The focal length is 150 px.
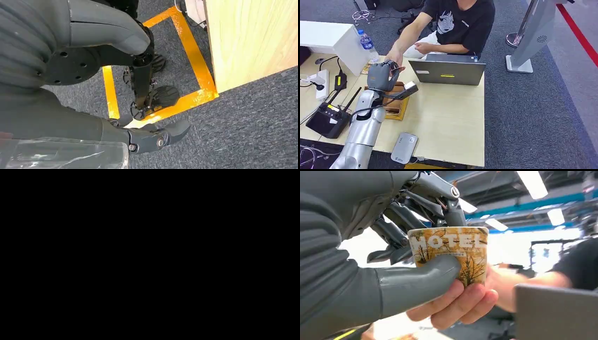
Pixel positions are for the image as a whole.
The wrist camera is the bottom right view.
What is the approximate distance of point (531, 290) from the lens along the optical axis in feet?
0.423

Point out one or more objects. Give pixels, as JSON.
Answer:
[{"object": "HOTEL card", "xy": [451, 253]}]

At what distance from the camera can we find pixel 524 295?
133 mm
